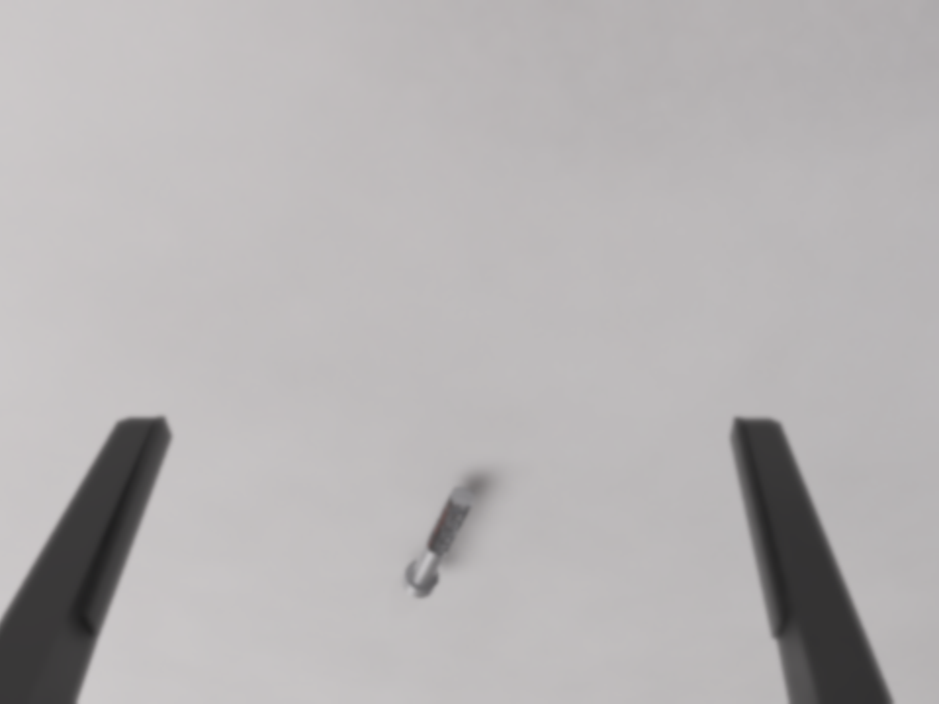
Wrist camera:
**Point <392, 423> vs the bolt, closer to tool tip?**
point <392, 423>

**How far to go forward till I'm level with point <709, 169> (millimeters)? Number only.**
51

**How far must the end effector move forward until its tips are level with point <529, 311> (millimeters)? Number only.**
52

